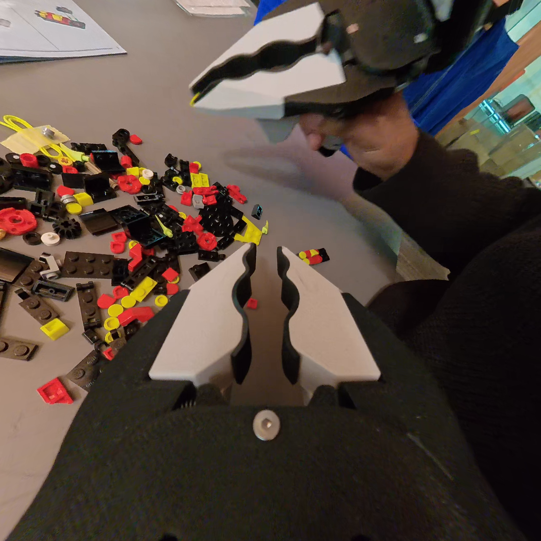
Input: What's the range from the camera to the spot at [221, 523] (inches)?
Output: 1.5 inches
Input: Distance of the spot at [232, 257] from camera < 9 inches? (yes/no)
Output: Yes
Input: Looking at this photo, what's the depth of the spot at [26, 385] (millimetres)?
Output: 110 millimetres
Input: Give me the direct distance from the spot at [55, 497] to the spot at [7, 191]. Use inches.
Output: 6.9 inches
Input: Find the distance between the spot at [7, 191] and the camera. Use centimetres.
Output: 13.7 centimetres
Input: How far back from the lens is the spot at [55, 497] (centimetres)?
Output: 4.3 centimetres
